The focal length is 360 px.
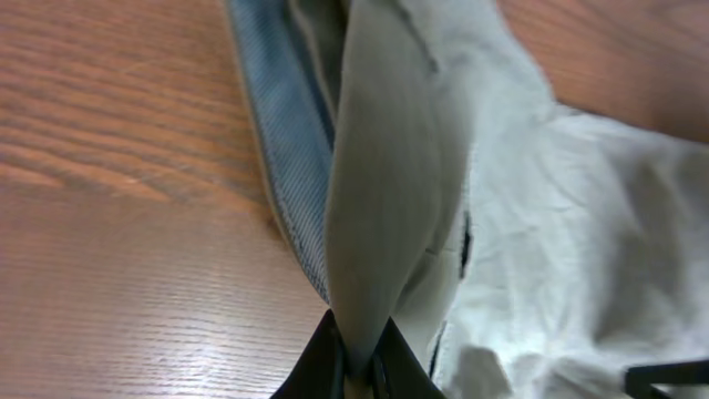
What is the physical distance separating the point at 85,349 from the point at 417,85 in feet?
0.946

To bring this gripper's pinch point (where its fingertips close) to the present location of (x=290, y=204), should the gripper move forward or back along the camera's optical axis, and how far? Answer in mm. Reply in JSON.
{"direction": "forward", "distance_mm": 149}

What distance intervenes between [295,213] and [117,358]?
0.461ft

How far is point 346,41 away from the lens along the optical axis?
0.873 ft

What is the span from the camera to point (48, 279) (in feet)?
0.698

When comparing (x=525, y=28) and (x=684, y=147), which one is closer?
(x=525, y=28)

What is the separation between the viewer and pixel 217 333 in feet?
0.771

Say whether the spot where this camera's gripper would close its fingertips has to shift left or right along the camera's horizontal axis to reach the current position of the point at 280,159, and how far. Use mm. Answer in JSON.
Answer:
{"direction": "left", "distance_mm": 51}

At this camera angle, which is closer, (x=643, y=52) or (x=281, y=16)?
(x=281, y=16)

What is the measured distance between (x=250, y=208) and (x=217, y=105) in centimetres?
7.3

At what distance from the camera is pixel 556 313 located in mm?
306

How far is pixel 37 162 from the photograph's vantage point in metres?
0.214

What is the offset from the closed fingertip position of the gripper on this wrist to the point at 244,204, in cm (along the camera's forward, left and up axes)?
(14.8, 7.5, 3.1)

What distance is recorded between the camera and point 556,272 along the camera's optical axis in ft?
1.013

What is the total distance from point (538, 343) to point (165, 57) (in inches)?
14.08

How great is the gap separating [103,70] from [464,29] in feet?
0.876

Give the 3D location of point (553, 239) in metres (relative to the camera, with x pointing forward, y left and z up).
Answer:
(0.307, -0.168, -0.034)

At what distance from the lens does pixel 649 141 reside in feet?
1.080

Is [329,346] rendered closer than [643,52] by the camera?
Yes

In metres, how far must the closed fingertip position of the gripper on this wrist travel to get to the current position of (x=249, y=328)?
0.170

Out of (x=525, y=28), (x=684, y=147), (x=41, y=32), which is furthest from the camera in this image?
(x=684, y=147)

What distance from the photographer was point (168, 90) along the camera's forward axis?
23.5 cm

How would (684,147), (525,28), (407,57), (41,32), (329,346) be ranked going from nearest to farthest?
(329,346) → (41,32) → (407,57) → (525,28) → (684,147)

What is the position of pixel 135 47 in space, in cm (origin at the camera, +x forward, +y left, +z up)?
(23.1, 14.4, 9.9)

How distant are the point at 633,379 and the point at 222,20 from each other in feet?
1.235

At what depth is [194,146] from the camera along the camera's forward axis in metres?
0.237

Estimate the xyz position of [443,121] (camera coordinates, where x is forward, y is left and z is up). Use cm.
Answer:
(29.0, -7.0, 6.4)
